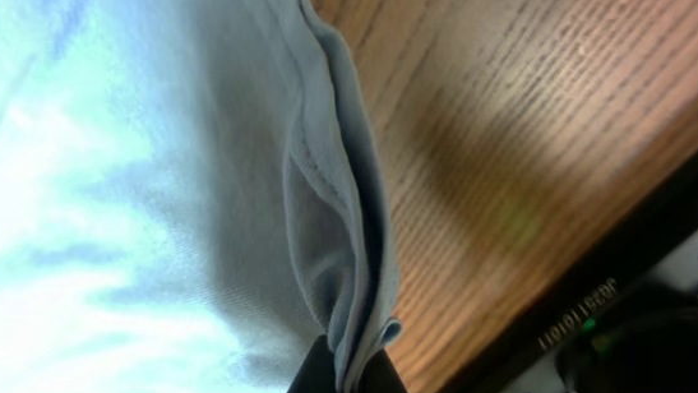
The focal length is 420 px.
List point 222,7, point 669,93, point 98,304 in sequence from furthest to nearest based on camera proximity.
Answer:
point 98,304 > point 669,93 > point 222,7

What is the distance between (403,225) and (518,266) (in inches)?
2.44

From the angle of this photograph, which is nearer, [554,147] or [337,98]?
[337,98]

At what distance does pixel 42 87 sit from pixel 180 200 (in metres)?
0.054

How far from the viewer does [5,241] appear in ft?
0.516

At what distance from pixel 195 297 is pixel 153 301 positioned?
0.019m

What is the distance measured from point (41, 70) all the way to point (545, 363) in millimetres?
209

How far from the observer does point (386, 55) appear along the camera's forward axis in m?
0.134

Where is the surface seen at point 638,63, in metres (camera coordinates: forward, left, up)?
(0.142, -0.099, 0.045)

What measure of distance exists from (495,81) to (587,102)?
0.036 m

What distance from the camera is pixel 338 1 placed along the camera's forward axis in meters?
0.124

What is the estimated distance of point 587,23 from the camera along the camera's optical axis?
0.437 feet

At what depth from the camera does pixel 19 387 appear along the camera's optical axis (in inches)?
7.98

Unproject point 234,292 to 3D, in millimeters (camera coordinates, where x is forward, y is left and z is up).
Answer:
(171, 48, -40)

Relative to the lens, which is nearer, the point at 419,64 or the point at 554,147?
the point at 419,64

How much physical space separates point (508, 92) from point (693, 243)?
121 millimetres

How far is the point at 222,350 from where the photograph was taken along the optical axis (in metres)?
0.193

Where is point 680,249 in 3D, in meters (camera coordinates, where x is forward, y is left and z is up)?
(0.184, -0.149, -0.024)

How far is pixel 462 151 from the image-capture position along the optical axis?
0.508ft

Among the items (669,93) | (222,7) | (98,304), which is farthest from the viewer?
(98,304)

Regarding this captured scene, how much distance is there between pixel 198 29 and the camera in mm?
121

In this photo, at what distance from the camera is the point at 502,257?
186mm
